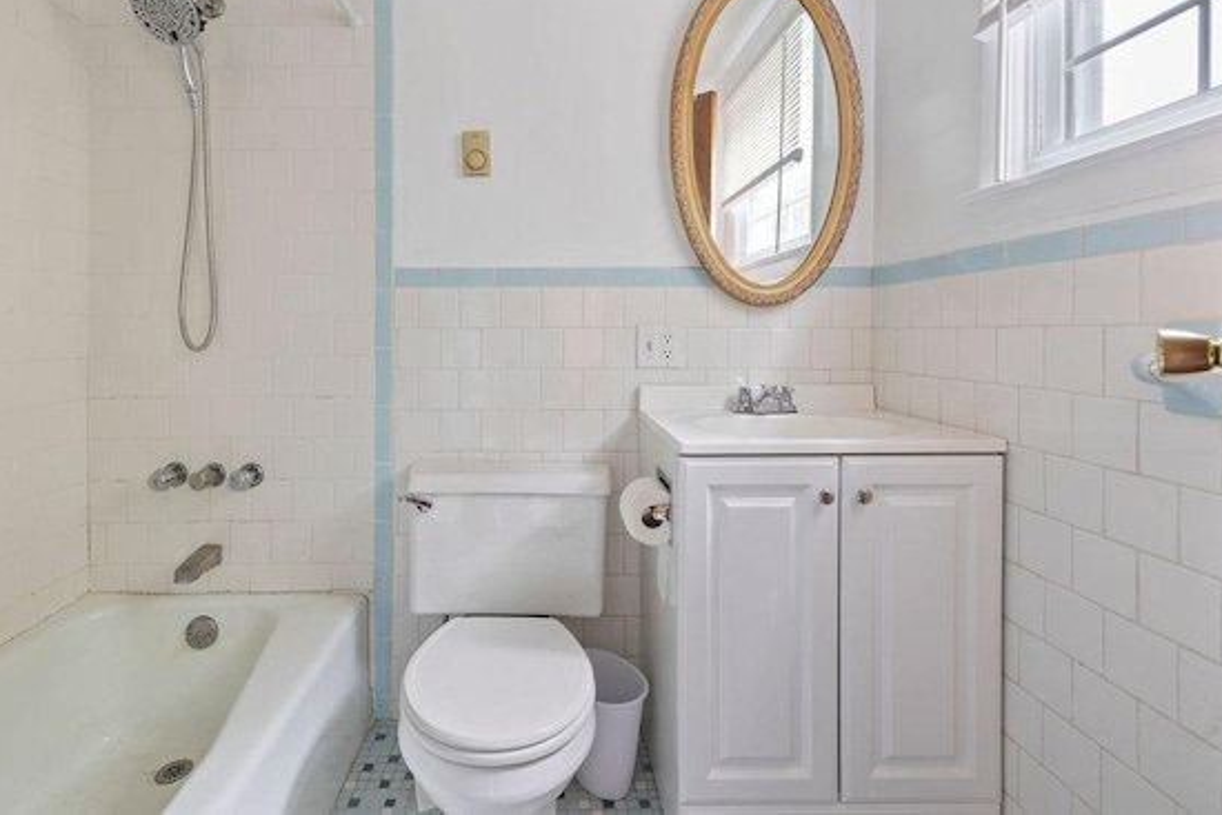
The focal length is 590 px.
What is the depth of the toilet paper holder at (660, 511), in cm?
128.2
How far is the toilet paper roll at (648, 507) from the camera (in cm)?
132.8
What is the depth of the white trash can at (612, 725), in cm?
140.4
